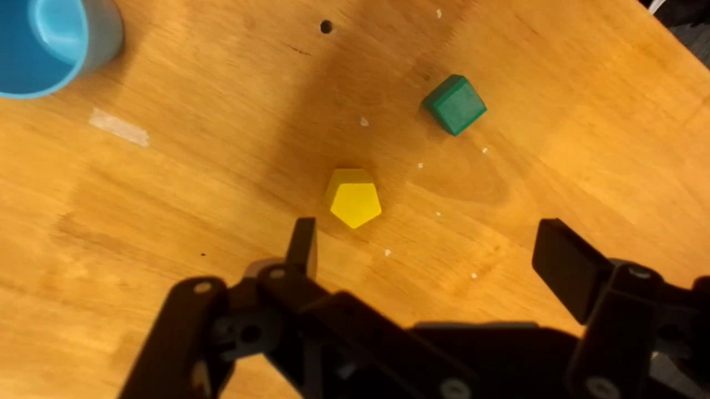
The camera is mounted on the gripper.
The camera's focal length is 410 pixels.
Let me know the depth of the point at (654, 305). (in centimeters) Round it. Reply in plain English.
The estimated depth of the point at (654, 305) from the camera is 9 cm.
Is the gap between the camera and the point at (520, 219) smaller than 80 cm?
Yes
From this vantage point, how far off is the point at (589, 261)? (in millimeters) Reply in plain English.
The depth of the point at (589, 261) is 126 mm.
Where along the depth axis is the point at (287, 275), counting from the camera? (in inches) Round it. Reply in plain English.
In this image, the depth of the point at (287, 275) is roughly 4 in.
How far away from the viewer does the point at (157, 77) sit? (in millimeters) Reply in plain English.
The point at (157, 77) has a depth from the camera of 285 mm.
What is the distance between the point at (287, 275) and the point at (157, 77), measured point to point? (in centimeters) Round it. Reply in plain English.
As the crow flies, the point at (287, 275) to the point at (157, 77) is 24 cm.
